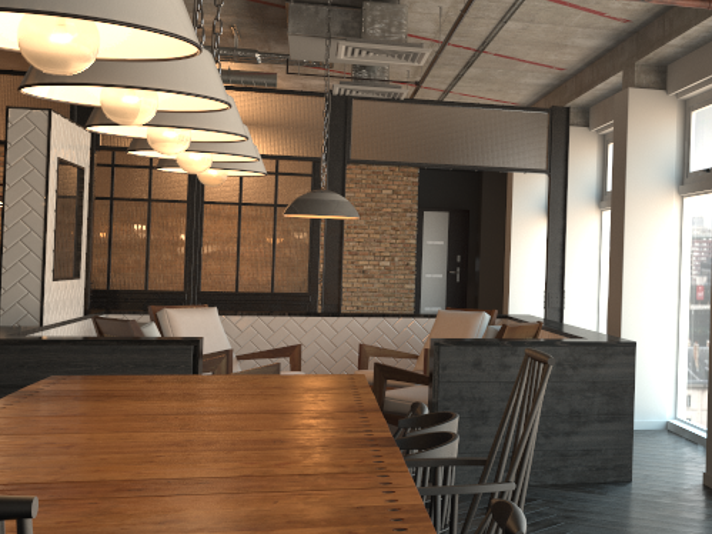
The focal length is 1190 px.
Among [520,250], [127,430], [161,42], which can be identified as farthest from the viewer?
[520,250]

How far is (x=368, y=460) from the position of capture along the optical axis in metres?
2.95

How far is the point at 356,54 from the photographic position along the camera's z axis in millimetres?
8803

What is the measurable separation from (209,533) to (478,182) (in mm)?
15891

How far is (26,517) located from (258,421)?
2.40 m

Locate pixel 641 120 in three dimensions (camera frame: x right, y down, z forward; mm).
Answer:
(2148, -1142, 9078)

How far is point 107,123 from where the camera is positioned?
119 inches

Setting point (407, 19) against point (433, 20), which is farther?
point (433, 20)

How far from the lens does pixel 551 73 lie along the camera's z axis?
11.3m

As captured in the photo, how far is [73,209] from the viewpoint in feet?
28.8

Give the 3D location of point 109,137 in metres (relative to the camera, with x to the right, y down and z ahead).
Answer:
(-1.93, -1.08, 10.97)

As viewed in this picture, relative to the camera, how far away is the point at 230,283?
12.1 m

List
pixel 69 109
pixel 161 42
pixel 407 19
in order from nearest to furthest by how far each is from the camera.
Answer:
pixel 161 42 < pixel 407 19 < pixel 69 109

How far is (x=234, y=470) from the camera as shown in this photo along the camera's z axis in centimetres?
285

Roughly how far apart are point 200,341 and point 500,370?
1.58 metres

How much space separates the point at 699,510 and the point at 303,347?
4.80 m

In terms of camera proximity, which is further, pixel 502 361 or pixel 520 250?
pixel 520 250

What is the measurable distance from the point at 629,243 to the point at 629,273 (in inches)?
9.2

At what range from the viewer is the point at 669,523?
573 centimetres

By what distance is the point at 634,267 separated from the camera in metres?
9.08

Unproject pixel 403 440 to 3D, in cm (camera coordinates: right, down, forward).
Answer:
(16, 55, 392)

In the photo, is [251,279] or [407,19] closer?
[407,19]

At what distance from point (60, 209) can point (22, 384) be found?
1.86m
